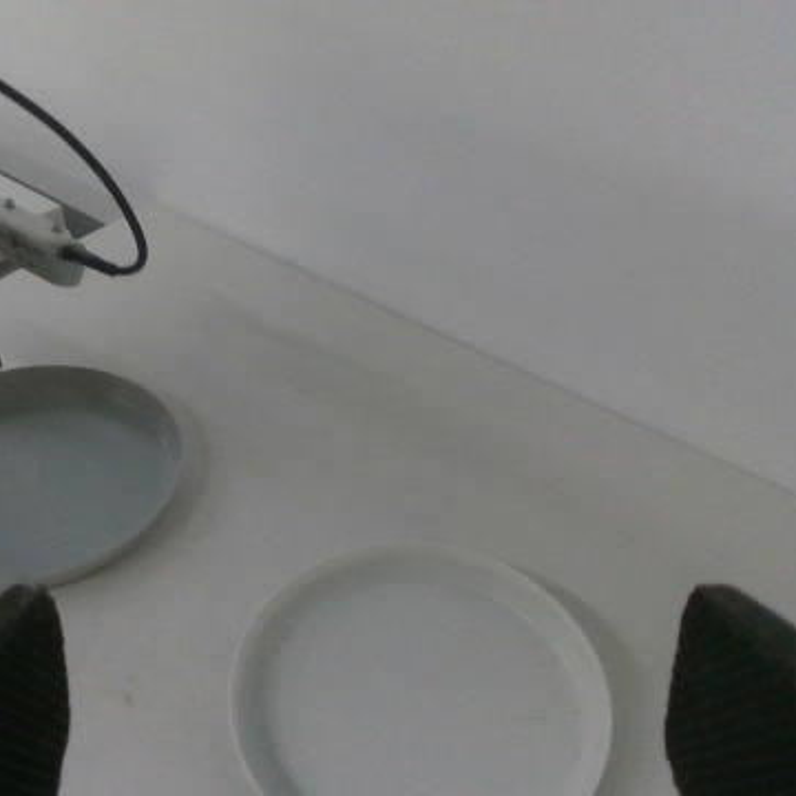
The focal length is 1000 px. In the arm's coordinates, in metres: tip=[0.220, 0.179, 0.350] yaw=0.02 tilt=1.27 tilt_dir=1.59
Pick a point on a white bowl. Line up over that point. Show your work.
White bowl: at (421, 673)
Spot straight below the gripper: below the image
Error right in the image: about 0.045 m
Error up in the image: about 0.256 m
Image right, in the arm's axes = (cos(yaw), sin(yaw)) = (cos(0.02), sin(0.02)) = (1.000, 0.020)
Image up, in the arm's axes = (-sin(yaw), cos(yaw)) = (-0.020, 1.000)
Move = error right * image right + error up * image up = 0.045 * (1.000, 0.020) + 0.256 * (-0.020, 1.000) = (0.040, 0.257) m
Target = tip + move = (0.220, 0.179) + (0.040, 0.257) = (0.260, 0.436) m
Distance to move = sqrt(0.040^2 + 0.257^2) = 0.260 m
Already lined up (within 0.02 m)? 0.260 >= 0.02, so no
